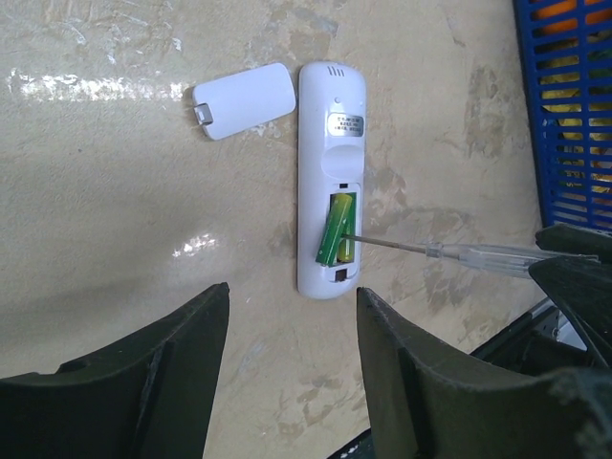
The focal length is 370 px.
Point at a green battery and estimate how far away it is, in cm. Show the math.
Position in the image: (340, 201)
Edge pixels: (325, 265), (343, 194)
Apparent size = sqrt((343 - 325)^2 + (265 - 194)^2) = 73 px
Real size: about 4.4 cm
Distance from the camera = focal length * real size / apparent size = 370 * 4.4 / 73 = 22.3 cm
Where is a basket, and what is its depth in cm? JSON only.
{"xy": [566, 47], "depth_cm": 32.9}
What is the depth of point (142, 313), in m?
0.184
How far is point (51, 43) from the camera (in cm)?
14.3
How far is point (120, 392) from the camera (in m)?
0.063
